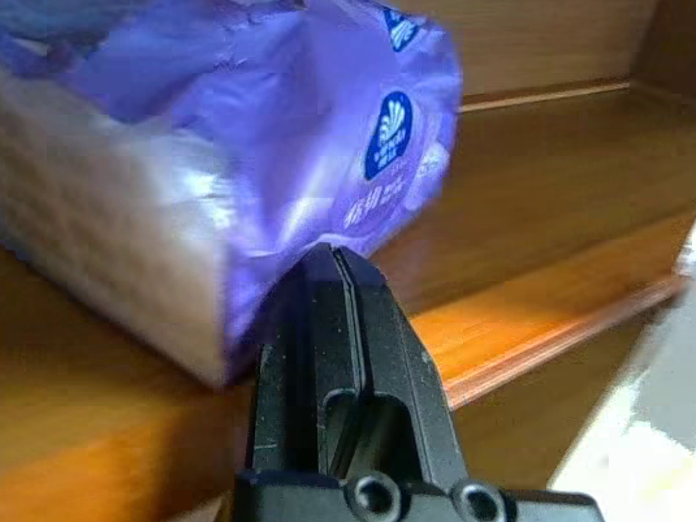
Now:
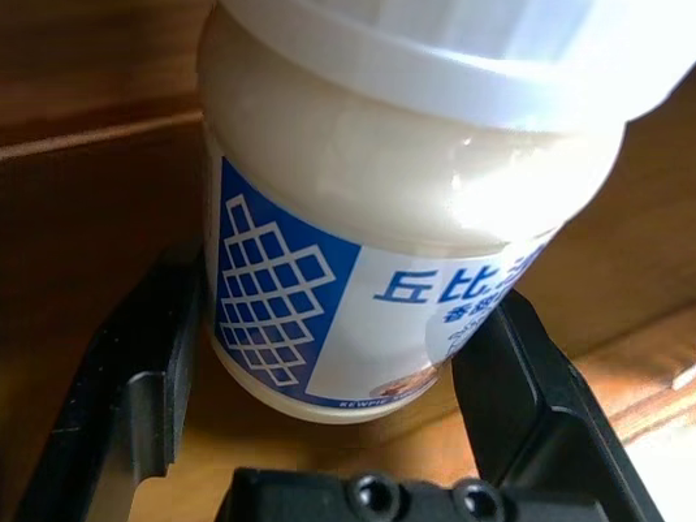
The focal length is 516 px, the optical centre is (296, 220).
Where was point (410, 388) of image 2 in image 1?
out of view
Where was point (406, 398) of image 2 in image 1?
out of view
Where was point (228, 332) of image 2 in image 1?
on the gripper
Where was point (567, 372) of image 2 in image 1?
on the gripper
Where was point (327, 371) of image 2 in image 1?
out of view
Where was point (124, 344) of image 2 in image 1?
on the gripper
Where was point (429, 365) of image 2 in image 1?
out of view
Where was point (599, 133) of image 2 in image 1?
out of view
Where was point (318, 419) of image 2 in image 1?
out of view
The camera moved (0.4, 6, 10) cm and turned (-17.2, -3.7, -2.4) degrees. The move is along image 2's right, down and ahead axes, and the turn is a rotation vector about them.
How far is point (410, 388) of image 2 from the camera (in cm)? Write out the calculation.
In image 1: out of view, so can't triangulate
Depth ≈ 9.4 cm
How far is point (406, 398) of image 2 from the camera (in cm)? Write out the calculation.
In image 1: out of view, so can't triangulate
Depth ≈ 9.9 cm
